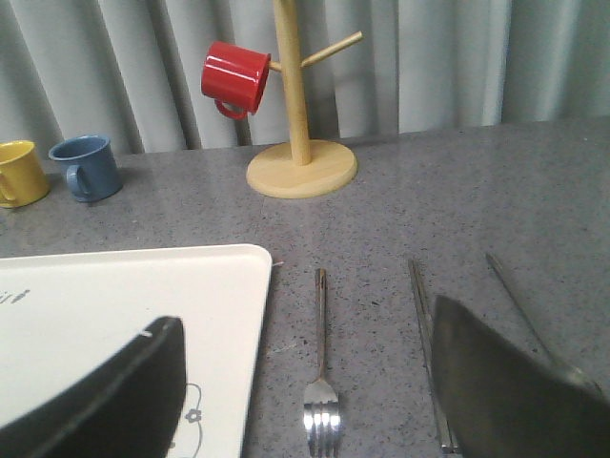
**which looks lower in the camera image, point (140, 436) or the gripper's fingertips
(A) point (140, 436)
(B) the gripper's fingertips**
(A)

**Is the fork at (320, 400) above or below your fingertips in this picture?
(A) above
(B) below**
(B)

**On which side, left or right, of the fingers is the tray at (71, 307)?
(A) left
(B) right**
(A)

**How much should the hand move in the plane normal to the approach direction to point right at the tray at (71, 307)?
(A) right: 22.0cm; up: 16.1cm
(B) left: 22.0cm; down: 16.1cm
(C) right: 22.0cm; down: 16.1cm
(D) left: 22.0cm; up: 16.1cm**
(B)

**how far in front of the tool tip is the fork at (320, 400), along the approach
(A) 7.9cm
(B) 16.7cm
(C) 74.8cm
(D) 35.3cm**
(B)

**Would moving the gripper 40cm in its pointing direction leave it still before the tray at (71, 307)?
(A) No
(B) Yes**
(A)

